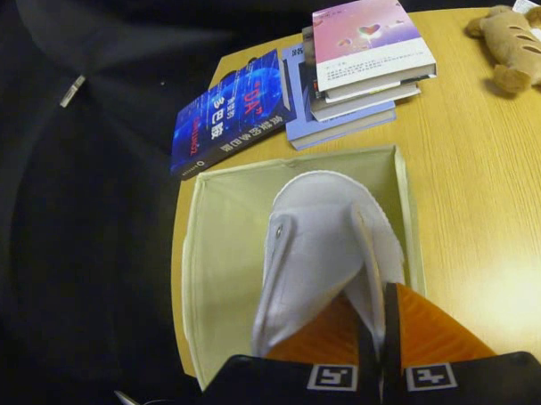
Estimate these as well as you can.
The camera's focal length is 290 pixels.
farther of the dark blue book at pixel (x=229, y=112) and the brown plush toy at pixel (x=517, y=52) ... The dark blue book.
range to the open pale green storage box at pixel (x=224, y=241) ... 31.6 centimetres.
distance camera to the spot at pixel (x=495, y=219) ... 27.7 centimetres.
range the open pale green storage box at pixel (x=224, y=241) to the dark blue book at pixel (x=229, y=112) ... 27.3 centimetres.
viewer distance to the spot at pixel (x=331, y=102) ... 36.5 centimetres.
direct distance the brown plush toy at pixel (x=517, y=52)–the spot at pixel (x=289, y=344) ... 48.0 centimetres.
